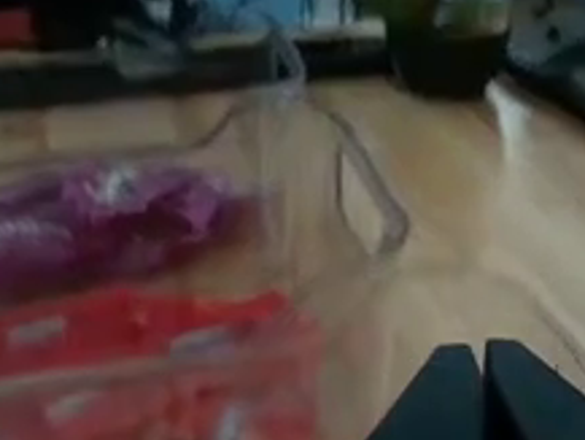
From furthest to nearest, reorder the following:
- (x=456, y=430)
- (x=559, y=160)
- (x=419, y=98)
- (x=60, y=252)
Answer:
(x=419, y=98) → (x=559, y=160) → (x=60, y=252) → (x=456, y=430)

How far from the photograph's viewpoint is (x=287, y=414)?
32.9cm

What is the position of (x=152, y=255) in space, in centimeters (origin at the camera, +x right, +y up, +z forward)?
(-7.1, -1.8, 46.2)

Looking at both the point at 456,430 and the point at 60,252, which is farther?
the point at 60,252

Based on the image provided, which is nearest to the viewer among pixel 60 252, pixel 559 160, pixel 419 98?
pixel 60 252

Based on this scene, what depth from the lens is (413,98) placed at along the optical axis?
0.710 m

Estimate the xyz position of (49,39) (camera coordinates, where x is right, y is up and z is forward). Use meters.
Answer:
(-0.185, 0.139, 0.699)

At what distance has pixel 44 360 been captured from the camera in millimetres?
362

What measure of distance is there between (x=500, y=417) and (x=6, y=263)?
0.392m

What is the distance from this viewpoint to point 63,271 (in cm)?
44.8

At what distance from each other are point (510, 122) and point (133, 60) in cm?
30.6

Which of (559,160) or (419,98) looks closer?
(559,160)

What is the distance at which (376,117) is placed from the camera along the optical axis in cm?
67.3

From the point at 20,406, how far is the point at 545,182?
14.44 inches

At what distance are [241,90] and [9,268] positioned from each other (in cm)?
33.6

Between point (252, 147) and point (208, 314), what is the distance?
0.247 metres

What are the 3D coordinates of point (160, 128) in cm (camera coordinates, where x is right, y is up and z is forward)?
(-9.6, 6.7, 66.1)

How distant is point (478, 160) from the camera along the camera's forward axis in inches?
23.09

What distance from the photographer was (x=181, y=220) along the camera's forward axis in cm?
46.5

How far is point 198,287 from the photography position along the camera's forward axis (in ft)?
1.470

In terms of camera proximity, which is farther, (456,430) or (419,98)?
(419,98)

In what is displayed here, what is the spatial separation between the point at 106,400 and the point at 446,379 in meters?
0.228

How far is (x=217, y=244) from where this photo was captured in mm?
479
